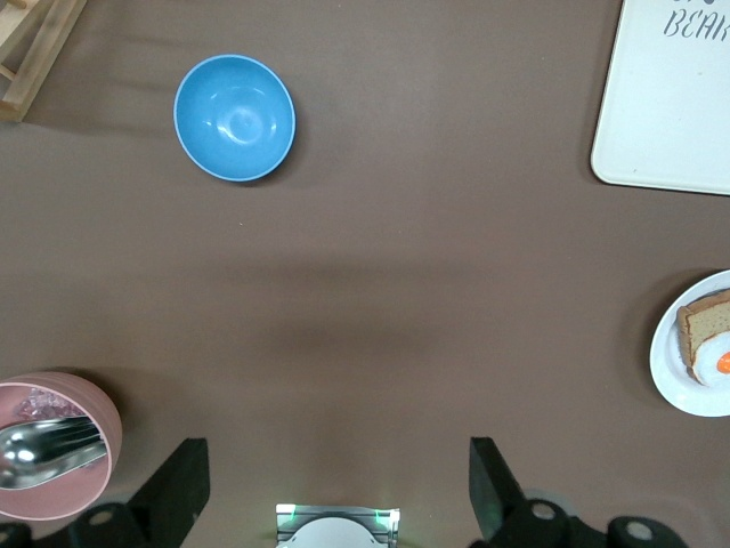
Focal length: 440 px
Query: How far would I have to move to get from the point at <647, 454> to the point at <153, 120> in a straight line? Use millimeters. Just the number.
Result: 852
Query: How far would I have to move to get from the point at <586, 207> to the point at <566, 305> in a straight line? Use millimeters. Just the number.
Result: 136
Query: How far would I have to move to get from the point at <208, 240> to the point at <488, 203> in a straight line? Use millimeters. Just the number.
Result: 369
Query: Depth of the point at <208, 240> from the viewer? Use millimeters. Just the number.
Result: 575
